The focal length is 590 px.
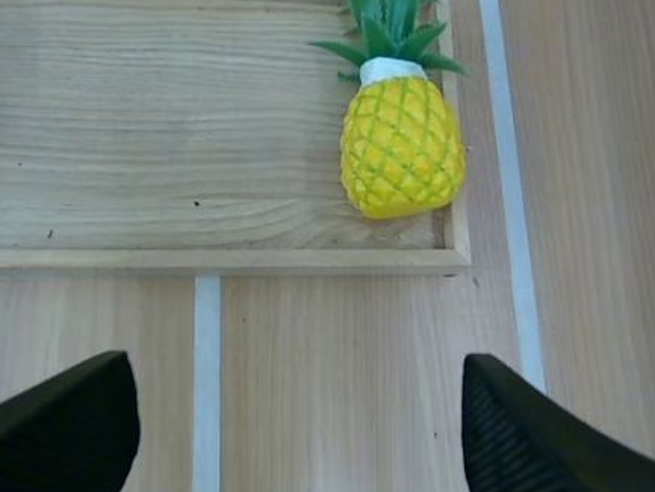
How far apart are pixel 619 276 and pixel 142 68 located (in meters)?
0.28

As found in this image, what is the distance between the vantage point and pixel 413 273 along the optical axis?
0.30 meters

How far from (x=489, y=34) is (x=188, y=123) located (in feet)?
0.61

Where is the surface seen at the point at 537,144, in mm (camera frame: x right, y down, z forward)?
(122, -59, 331)

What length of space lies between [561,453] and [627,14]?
0.37m

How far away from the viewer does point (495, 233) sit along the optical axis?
12.46 inches

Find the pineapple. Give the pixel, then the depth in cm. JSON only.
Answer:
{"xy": [400, 147], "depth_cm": 25.0}

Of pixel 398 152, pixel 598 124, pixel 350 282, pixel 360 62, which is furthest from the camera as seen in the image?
pixel 598 124

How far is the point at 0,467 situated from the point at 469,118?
29.7 cm

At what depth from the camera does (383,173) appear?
252mm

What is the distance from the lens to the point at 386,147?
0.826 feet

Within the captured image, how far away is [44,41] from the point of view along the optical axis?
11.93 inches

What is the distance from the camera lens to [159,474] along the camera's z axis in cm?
27.5

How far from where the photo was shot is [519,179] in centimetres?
32.5

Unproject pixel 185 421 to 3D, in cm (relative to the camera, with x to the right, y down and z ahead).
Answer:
(-6.6, 8.2, 28.1)

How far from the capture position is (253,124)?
1.004 feet

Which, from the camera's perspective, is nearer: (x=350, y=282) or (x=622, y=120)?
(x=350, y=282)

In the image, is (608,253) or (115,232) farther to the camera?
(608,253)
